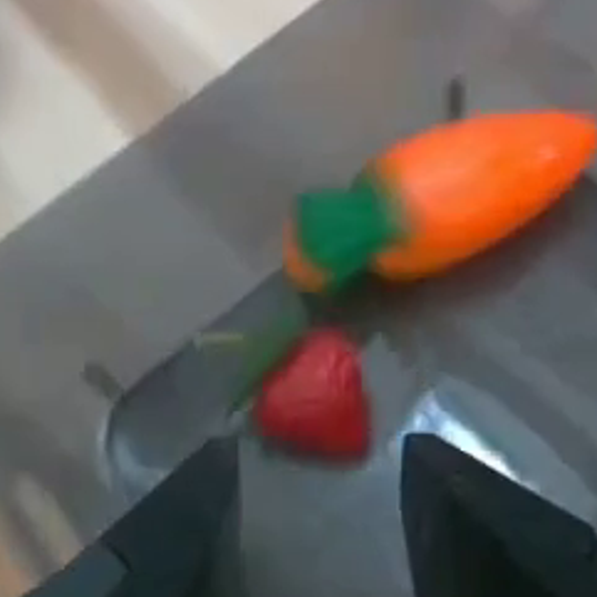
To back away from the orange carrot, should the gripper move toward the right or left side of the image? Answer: Left.
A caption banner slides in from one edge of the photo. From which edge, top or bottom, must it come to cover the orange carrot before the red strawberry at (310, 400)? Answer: Top.
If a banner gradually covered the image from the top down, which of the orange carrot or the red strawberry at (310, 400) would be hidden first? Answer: The orange carrot.
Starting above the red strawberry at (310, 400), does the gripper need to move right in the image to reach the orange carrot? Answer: Yes.
